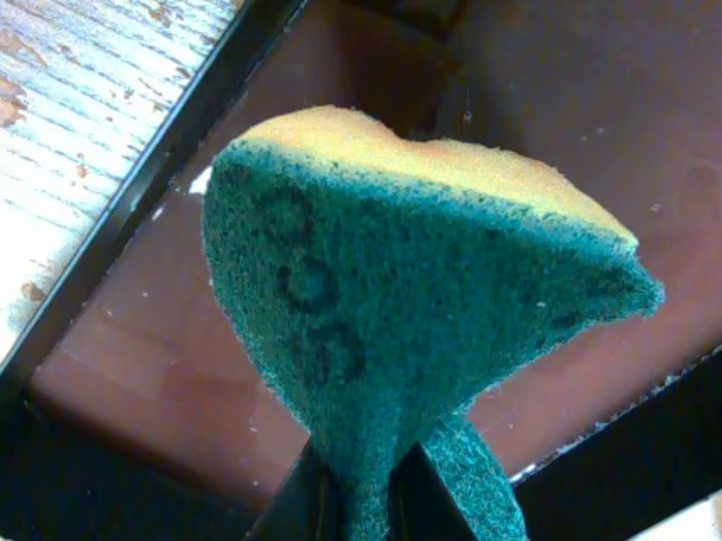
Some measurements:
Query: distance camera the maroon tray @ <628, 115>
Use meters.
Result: Maybe 0.140 m.
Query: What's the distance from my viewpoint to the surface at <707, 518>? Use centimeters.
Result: Close to 24.6 cm.
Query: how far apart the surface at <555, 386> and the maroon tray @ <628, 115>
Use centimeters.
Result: About 9.6 cm apart.
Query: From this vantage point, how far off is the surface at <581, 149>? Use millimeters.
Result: I'd estimate 145 mm.
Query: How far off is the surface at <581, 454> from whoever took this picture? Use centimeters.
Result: 20.4 cm, roughly.
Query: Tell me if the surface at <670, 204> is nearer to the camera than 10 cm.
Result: No
